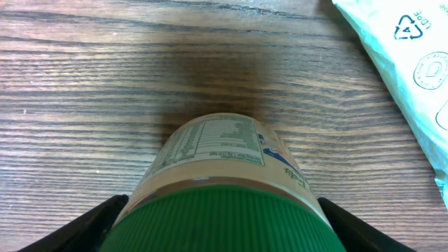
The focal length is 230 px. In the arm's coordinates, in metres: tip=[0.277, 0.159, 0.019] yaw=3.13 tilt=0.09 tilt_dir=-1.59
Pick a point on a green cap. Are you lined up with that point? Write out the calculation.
Green cap: pixel (212, 218)
Going straight down, the gripper lands at: (221, 174)
Error right in the image ≈ -0.001 m
Error up in the image ≈ 0.028 m (measured parallel to the ground, though from here the point appears below the landing spot)
Image right, in the arm's axes = (cos(yaw), sin(yaw)) = (cos(3.13), sin(3.13)) = (-1.000, 0.012)
Image up, in the arm's axes = (-sin(yaw), cos(yaw)) = (-0.012, -1.000)
Move = error right × image right + error up × image up = -0.001 × (-1.000, 0.012) + 0.028 × (-0.012, -1.000) = (0.001, -0.028) m
New position = tip + move = (0.277, 0.159) + (0.001, -0.028) = (0.278, 0.131) m
Distance to move = √(0.001² + (-0.028)²) = 0.028 m
Lined up (within 0.02 m)? 0.028 ≥ 0.02, so no
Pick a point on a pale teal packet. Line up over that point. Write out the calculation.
Pale teal packet: pixel (400, 26)
Going straight down, the gripper lands at: (221, 174)
Error right in the image ≈ 0.060 m
Error up in the image ≈ 0.071 m
Image right, in the arm's axes = (cos(yaw), sin(yaw)) = (cos(3.13), sin(3.13)) = (-1.000, 0.012)
Image up, in the arm's axes = (-sin(yaw), cos(yaw)) = (-0.012, -1.000)
Move = error right × image right + error up × image up = 0.060 × (-1.000, 0.012) + 0.071 × (-0.012, -1.000) = (-0.061, -0.070) m
New position = tip + move = (0.277, 0.159) + (-0.061, -0.070) = (0.216, 0.089) m
Distance to move = √((-0.061)² + (-0.070)²) = 0.093 m
Already lined up (within 0.02 m)? 0.093 ≥ 0.02, so no
